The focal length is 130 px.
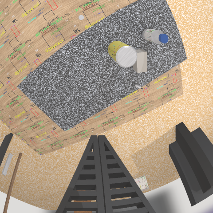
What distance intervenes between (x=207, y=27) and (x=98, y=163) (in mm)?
1758

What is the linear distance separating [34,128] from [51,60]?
374 millimetres

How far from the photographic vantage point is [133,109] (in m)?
0.63

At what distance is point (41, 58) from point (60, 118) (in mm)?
287

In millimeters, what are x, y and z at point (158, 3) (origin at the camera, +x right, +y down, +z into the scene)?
(215, -379, 373)

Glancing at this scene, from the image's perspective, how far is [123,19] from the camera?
39.6 cm

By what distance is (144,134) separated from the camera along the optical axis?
1746 mm

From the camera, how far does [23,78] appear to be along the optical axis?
447 mm

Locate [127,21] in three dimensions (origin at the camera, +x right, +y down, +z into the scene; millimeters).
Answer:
(88, -299, 402)

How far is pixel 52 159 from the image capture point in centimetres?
178.5

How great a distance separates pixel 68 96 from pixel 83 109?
9.1 cm

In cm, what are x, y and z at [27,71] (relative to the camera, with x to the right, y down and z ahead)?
(-29.9, -13.9, 43.5)

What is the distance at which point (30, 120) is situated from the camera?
0.57 meters

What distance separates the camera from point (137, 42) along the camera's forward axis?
45.4cm

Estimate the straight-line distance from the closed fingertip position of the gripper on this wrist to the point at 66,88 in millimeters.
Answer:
448

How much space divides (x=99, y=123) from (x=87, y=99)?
0.15m

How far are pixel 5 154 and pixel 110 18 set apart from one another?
2299 mm

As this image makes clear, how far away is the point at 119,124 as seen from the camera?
67.5 cm

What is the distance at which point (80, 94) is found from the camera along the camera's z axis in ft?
1.76
